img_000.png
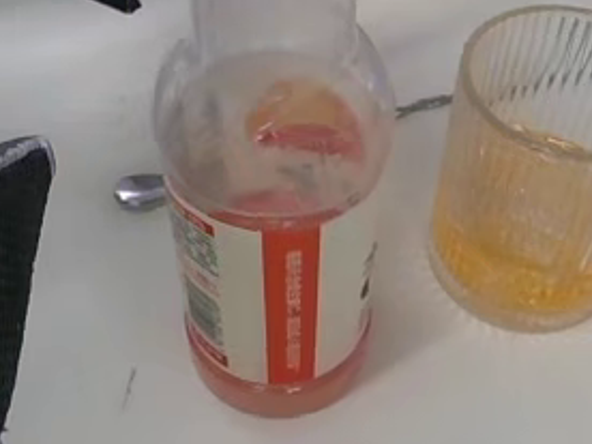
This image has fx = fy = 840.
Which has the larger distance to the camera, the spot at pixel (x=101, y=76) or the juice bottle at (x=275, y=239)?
The spot at pixel (x=101, y=76) is more distant.

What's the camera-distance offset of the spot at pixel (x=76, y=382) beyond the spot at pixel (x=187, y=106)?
Roughly 9.8 centimeters farther from the camera.

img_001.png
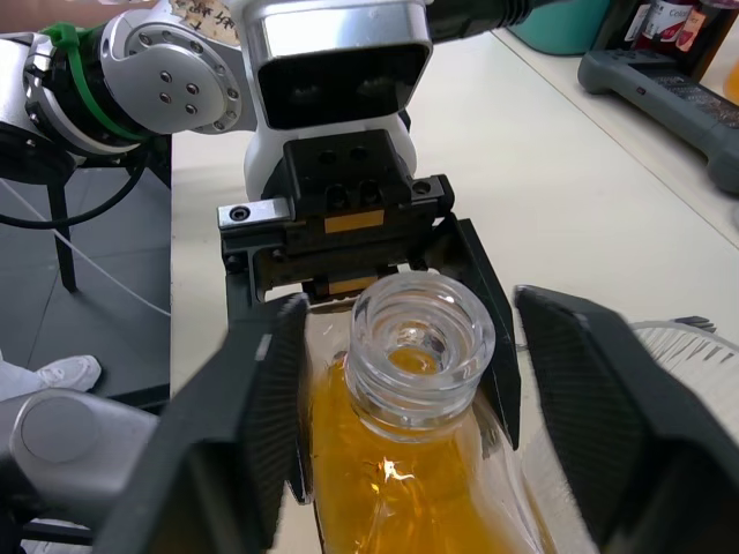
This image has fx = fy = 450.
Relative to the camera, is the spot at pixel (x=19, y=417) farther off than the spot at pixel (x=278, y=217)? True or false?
True

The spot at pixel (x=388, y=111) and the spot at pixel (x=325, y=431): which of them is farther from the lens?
It's the spot at pixel (x=388, y=111).

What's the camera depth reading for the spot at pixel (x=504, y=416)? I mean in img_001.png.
12.0 centimeters or so.

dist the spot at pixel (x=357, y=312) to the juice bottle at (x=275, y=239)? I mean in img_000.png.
It's about 5.8 centimeters.

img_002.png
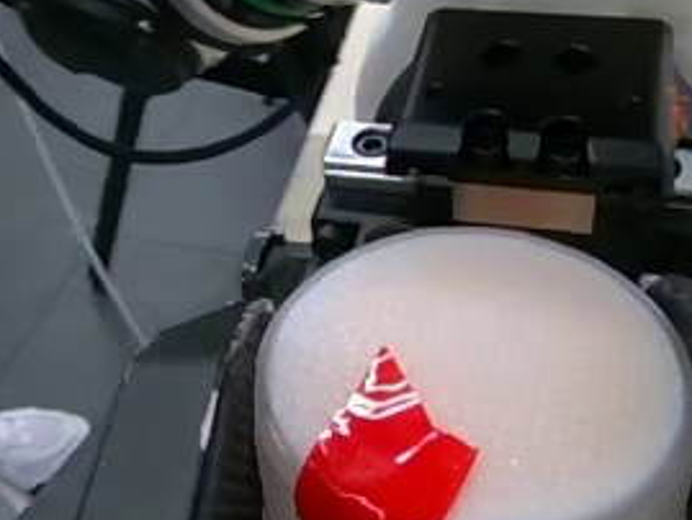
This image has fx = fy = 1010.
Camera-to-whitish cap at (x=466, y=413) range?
I'd say 8.1 centimeters.

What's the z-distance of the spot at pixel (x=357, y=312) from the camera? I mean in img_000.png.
Close to 25.3 centimeters.

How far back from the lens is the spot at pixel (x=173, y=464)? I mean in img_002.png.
Roughly 6.6 centimeters from the viewpoint.

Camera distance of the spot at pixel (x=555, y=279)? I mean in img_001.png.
Estimated at 29.6 centimeters.

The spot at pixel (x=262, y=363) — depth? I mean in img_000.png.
That's 25.3 centimeters.

